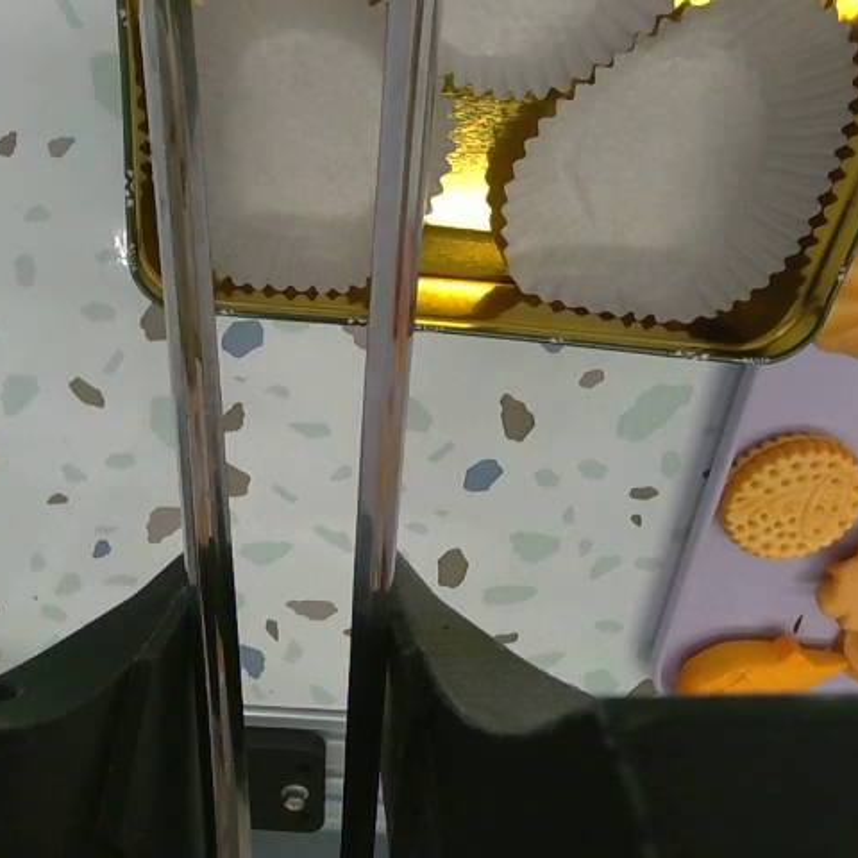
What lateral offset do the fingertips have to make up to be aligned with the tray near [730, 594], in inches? 6.5 inches to the right
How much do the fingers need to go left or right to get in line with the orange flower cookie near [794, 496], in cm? 16.6 centimeters to the right
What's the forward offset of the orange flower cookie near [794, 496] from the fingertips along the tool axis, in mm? 60 millimeters
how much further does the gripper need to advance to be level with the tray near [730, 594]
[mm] 53 millimeters
